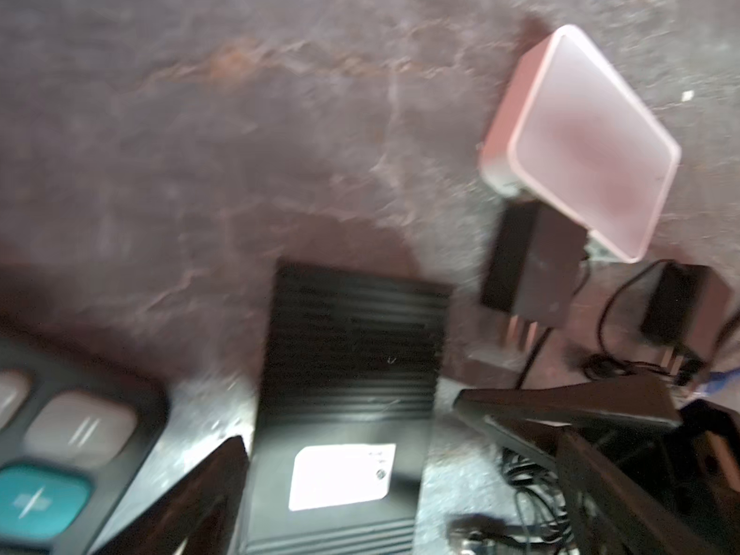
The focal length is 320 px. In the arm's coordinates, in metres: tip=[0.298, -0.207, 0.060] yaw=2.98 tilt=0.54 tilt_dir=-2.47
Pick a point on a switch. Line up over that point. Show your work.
Switch: at (349, 352)
Spot straight below the gripper: (372, 412)
Offset right in the image ≈ -0.008 m
Offset up in the image ≈ 0.023 m
Image right, in the arm's axes = (cos(yaw), sin(yaw)) = (cos(2.98), sin(2.98)) = (-0.987, 0.161)
Image up, in the arm's axes = (-sin(yaw), cos(yaw)) = (-0.161, -0.987)
Move = offset right · image right + offset up · image up = -0.008 · (-0.987, 0.161) + 0.023 · (-0.161, -0.987) = (0.004, -0.024) m
Goal = tip + move = (0.298, -0.207) + (0.004, -0.024) = (0.302, -0.231) m
Distance to move = √(0.004² + (-0.024)²) = 0.024 m
Already lined up (within 0.02 m)? 0.024 ≥ 0.02, so no
